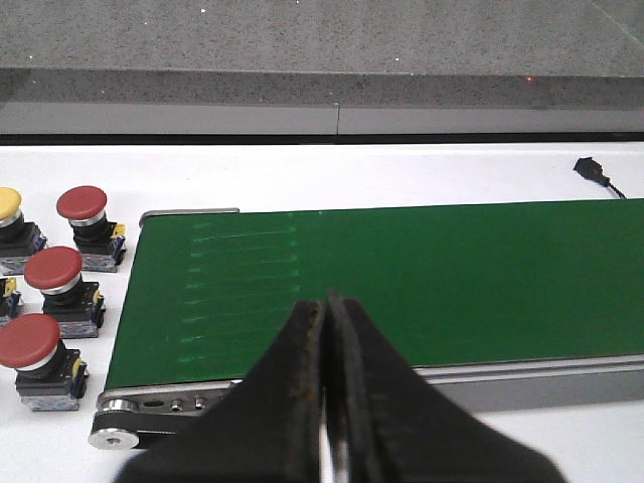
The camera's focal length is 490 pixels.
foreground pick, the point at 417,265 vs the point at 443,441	The point at 443,441
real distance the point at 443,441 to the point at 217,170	51.7 cm
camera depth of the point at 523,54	57.9 cm
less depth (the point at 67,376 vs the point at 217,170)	The point at 67,376
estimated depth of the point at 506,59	56.9 cm
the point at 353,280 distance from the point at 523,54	38.2 cm
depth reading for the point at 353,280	36.6 cm
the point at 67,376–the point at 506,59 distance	53.3 cm
